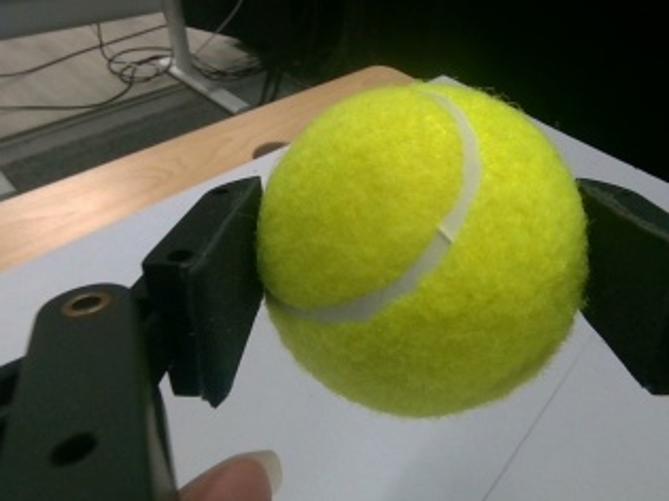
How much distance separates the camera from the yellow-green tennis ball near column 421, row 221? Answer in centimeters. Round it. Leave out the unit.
8
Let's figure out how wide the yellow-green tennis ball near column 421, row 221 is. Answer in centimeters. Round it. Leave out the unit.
7
